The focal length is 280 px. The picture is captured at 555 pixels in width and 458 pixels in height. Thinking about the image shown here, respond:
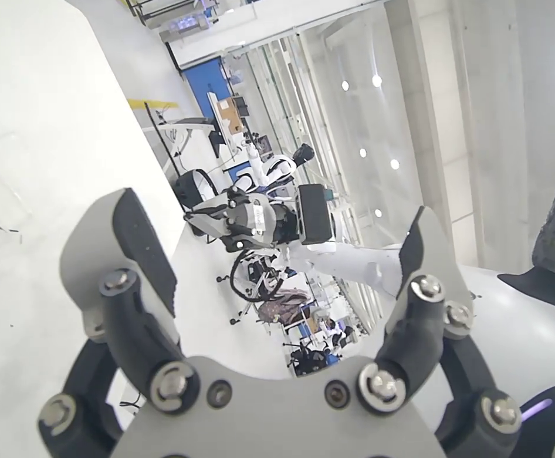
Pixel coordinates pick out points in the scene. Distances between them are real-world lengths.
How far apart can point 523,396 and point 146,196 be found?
0.709 meters

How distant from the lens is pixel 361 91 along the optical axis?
16.872ft

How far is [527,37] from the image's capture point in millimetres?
2308

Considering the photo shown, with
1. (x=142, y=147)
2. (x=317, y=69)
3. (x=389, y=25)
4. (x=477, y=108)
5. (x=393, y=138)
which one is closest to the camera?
(x=142, y=147)

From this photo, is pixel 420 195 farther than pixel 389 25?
Yes

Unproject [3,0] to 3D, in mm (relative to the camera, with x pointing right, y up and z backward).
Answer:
(-395, 322, -336)

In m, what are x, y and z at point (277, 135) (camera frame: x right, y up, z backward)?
(0.017, 2.116, -6.208)

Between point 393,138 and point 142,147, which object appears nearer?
point 142,147

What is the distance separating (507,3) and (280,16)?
318.7cm

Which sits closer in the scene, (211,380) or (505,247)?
(211,380)

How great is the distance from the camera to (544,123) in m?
2.567

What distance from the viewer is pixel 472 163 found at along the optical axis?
395.1 cm

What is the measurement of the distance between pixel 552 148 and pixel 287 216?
3645 mm

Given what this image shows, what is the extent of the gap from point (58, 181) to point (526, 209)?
4.499 metres

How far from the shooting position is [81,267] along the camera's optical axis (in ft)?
0.248

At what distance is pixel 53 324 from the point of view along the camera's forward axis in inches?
11.45

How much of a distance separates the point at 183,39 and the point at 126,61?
259.9cm

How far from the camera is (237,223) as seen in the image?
1.184 feet

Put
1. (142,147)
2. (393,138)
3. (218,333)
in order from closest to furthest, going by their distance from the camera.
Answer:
1. (142,147)
2. (218,333)
3. (393,138)

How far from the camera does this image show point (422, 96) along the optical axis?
13.240 feet

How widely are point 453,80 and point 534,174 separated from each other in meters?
1.583

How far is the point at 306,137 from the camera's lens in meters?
6.177

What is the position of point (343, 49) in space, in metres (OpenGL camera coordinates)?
(1.277, 3.453, -5.012)
